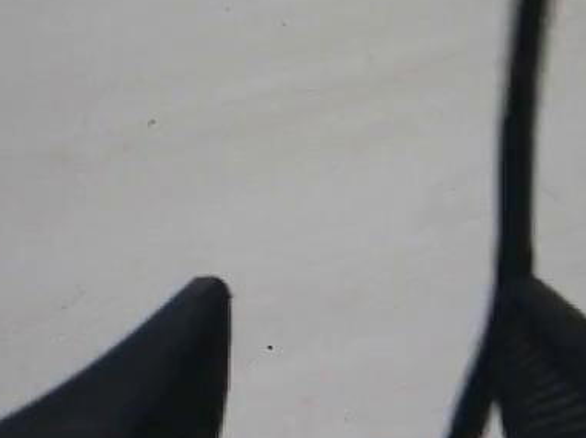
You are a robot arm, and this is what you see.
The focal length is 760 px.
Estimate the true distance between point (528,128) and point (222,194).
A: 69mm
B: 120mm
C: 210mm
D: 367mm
B
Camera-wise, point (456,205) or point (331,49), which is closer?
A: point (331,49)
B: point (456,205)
B
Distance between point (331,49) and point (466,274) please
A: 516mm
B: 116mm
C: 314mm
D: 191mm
B
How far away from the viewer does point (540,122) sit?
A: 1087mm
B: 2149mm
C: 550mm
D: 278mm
D
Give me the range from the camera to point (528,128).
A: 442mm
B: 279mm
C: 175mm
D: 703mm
B
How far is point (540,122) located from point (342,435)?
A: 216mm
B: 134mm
B
